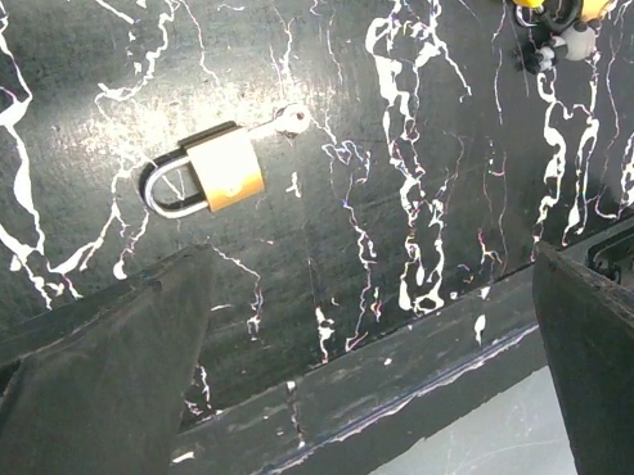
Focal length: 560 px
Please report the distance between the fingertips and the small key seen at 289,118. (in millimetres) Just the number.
171
